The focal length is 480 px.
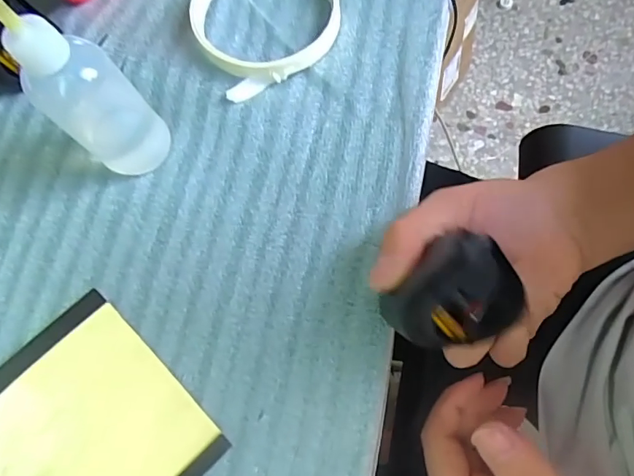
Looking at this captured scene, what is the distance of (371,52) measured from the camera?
0.927 ft

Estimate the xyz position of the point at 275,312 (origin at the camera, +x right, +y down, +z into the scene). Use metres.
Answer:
(-0.020, 0.037, 0.240)

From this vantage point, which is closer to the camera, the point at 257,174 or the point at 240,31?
the point at 257,174

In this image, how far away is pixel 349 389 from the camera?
0.718 feet

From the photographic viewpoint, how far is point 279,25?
29.5 cm

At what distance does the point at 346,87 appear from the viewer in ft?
0.906

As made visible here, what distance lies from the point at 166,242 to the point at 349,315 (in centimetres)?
10.5

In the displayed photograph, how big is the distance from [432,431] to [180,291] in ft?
0.475

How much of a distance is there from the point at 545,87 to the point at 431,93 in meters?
0.991

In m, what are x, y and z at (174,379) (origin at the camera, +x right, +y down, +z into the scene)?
(-0.067, 0.068, 0.237)

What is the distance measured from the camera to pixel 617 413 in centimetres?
28.3

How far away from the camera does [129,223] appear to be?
27.2 centimetres

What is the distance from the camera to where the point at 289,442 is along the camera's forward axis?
0.714 feet

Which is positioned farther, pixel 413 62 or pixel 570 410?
pixel 570 410

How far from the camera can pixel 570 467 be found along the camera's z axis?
11.94 inches

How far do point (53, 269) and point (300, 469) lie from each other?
0.164 m

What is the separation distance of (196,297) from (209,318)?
0.51 inches

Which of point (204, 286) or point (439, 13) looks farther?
point (439, 13)

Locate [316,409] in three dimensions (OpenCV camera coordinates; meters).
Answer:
(0.000, 0.080, 0.220)

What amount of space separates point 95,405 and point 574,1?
135.8cm

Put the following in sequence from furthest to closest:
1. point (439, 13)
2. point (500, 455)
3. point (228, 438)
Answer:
point (439, 13) > point (228, 438) > point (500, 455)

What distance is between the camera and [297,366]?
22.8 cm

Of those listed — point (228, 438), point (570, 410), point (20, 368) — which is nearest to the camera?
point (228, 438)
